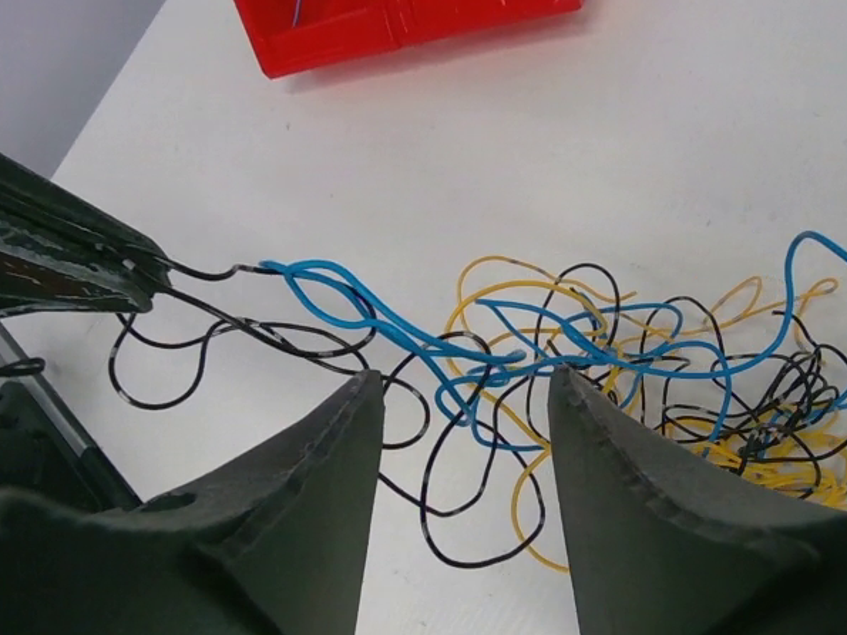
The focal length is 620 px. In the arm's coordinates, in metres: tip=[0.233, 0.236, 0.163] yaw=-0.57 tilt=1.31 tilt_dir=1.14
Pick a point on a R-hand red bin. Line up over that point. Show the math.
R-hand red bin: at (379, 6)
Going straight down, the gripper lands at: (622, 463)
Offset right in the picture ≈ -0.111 m
Offset up in the picture ≈ 0.278 m
Picture right, in the arm's axes = (cos(yaw), sin(yaw)) = (cos(-0.57), sin(-0.57)) = (0.842, -0.540)
Picture up, in the arm's axes = (-sin(yaw), cos(yaw)) = (0.540, 0.842)
Move = offset right × picture right + offset up × picture up = -0.111 × (0.842, -0.540) + 0.278 × (0.540, 0.842) = (0.057, 0.294) m
Target = tip + move = (0.233, 0.236) + (0.057, 0.294) = (0.290, 0.530) m
Length of the move = √(0.057² + 0.294²) = 0.299 m
Lined up already (within 0.02 m)? 0.299 ≥ 0.02, so no
